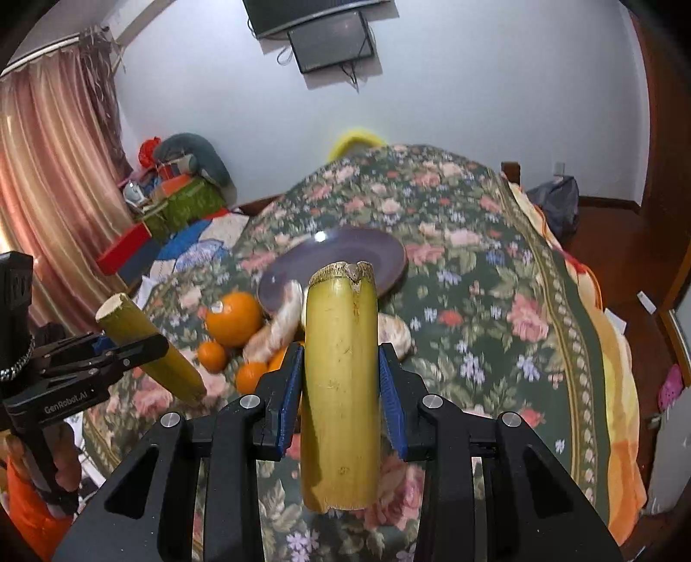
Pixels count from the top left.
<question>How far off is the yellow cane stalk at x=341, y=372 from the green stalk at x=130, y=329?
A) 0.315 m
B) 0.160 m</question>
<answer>B)</answer>
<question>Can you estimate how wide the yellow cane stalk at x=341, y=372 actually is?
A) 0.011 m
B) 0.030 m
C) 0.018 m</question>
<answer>B)</answer>
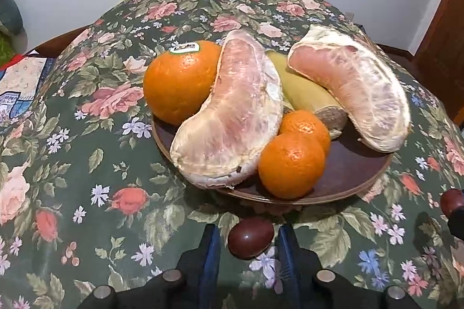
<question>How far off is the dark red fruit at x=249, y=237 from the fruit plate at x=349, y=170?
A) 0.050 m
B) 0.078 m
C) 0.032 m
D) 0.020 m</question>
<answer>B)</answer>
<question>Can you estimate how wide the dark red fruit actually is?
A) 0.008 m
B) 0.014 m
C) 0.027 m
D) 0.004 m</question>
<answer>C)</answer>
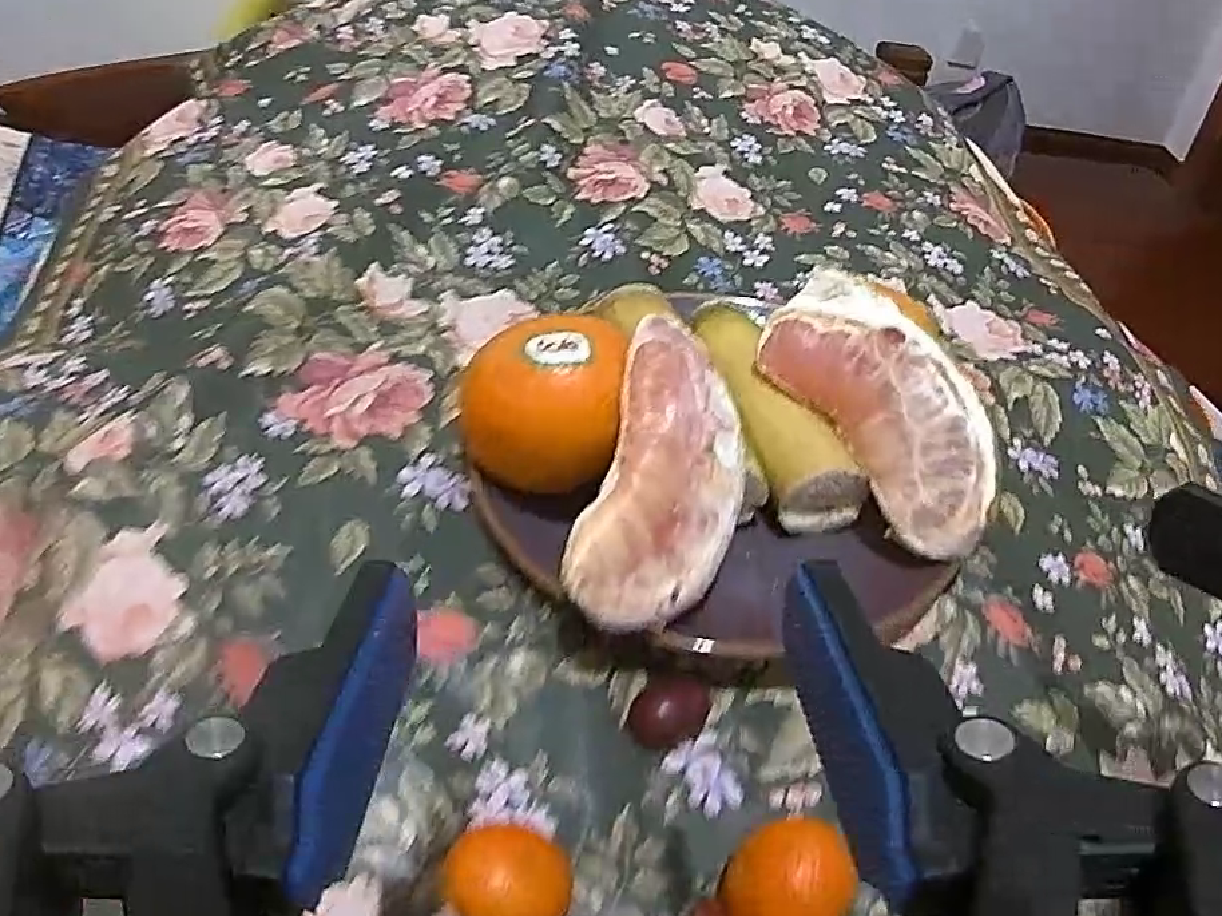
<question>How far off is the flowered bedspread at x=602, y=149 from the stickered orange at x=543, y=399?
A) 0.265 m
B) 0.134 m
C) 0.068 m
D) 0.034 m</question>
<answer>A)</answer>
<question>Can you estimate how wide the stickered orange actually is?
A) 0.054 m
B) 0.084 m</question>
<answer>A)</answer>
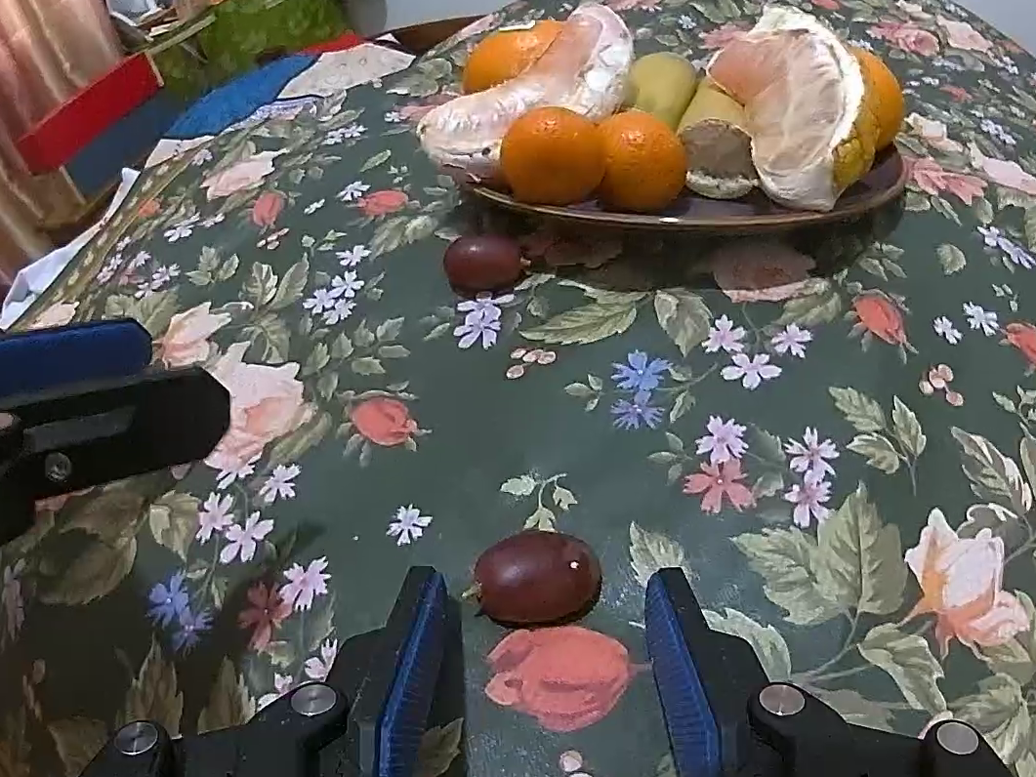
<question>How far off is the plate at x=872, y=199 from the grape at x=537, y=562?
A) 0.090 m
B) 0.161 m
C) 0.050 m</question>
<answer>B)</answer>
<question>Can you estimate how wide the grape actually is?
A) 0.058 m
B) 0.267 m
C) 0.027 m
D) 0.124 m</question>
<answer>C)</answer>
